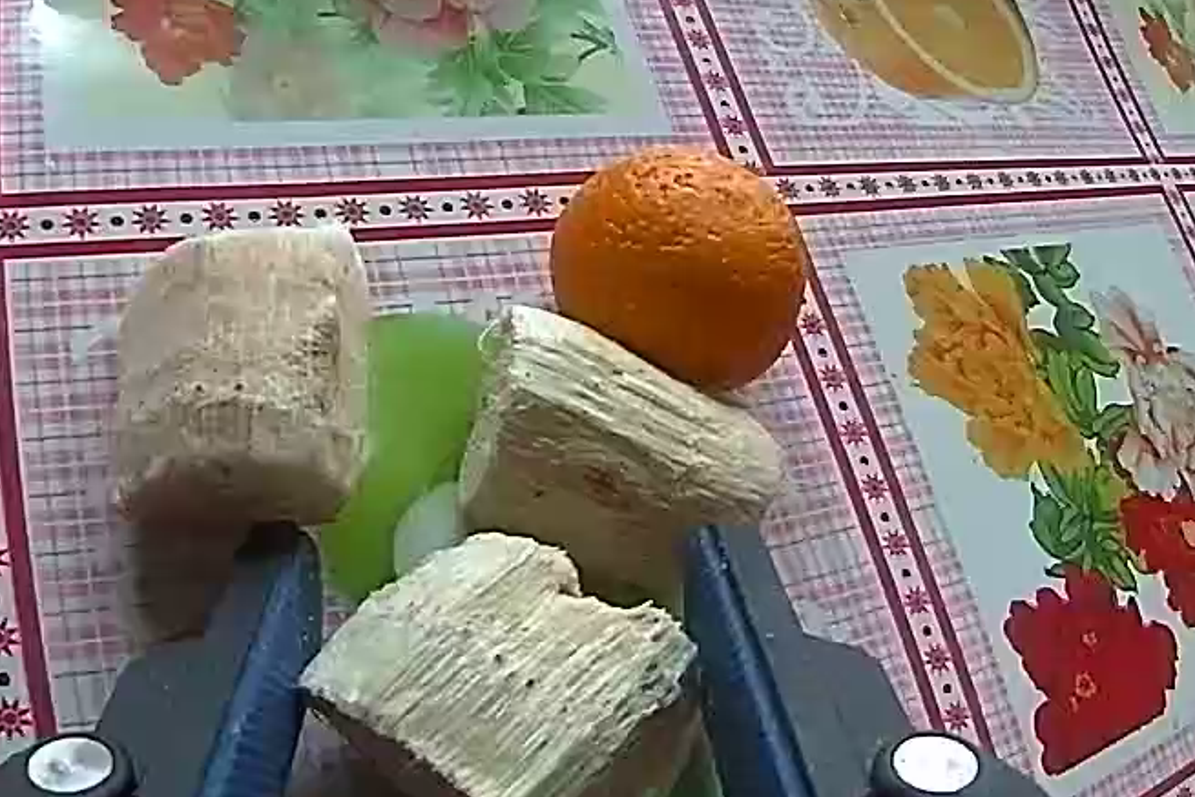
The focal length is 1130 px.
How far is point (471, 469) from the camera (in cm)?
13.0
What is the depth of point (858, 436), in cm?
16.6
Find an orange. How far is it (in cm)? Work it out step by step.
Position in the image: (681, 256)
Endpoints: (573, 196), (796, 319)
Apparent size = √((796 − 573)² + (319 − 196)²) = 255 px
Physical size ≈ 3.4 cm
Depth = focal length × physical size ÷ apparent size = 1130 × 3.4 ÷ 255 = 15.1 cm
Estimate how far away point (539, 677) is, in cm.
10.1
